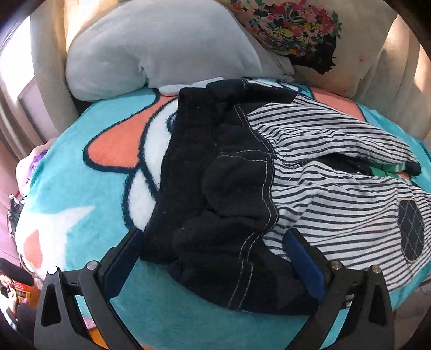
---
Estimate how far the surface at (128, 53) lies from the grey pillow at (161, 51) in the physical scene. around 6 cm
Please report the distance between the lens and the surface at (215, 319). around 8 cm
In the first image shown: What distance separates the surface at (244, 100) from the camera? around 17 cm
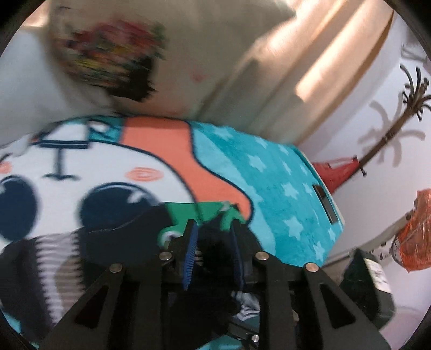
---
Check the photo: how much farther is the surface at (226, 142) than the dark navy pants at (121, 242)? around 22 cm
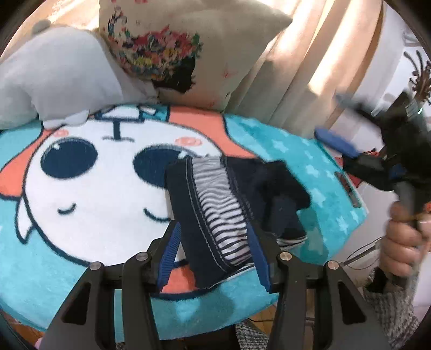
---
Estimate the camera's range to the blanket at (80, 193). around 15 cm
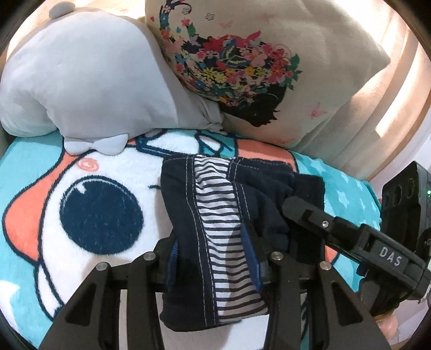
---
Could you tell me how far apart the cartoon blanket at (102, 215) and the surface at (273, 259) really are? around 16 cm
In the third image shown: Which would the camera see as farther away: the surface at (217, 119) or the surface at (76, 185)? the surface at (217, 119)
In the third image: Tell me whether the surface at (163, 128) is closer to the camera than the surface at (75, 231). no
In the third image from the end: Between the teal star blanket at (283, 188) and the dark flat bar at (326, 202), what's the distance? around 28 cm
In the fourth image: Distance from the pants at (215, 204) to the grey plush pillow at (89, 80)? around 19 cm
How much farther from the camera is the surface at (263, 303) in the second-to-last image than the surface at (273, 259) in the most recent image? 8 cm
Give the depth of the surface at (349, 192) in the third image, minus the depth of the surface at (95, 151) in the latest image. 27 cm
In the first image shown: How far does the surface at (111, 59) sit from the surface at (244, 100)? around 22 cm
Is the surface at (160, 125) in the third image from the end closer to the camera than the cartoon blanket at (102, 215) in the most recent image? no
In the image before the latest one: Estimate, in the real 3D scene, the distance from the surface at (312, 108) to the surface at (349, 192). around 34 cm
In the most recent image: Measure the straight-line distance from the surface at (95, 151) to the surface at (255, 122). around 24 cm
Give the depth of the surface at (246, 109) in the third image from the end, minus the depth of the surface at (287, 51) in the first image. 20 cm
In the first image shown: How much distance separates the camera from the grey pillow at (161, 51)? around 17 cm
